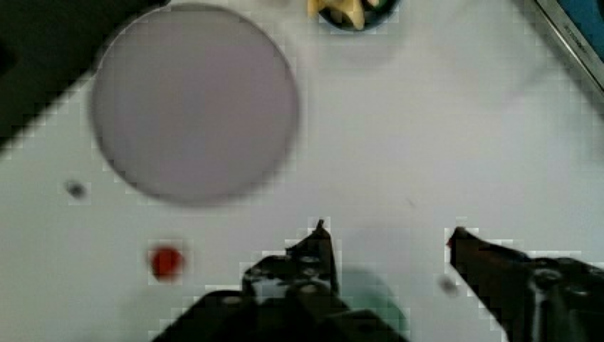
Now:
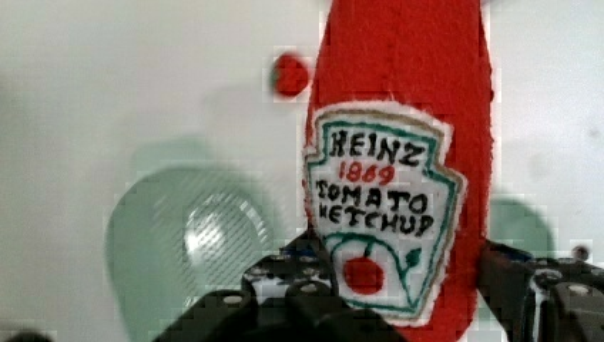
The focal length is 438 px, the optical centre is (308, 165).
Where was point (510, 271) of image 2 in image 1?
on the gripper
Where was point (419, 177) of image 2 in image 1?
out of view
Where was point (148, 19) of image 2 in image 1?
out of view
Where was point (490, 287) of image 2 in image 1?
on the gripper
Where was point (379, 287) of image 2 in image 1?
out of view
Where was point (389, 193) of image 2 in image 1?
out of view
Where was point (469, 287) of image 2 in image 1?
moved
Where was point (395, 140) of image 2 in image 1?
out of view
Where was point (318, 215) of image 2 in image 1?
moved
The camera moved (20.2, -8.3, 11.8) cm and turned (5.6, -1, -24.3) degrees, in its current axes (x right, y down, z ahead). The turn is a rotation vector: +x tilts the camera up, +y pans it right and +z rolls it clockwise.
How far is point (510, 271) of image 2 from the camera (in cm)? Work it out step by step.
Same point in image 1: it moves with the camera, so can't triangulate
Depth ~ 13.0 cm
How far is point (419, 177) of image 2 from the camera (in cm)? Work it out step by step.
Same point in image 1: out of view, so can't triangulate
Depth ~ 13.2 cm
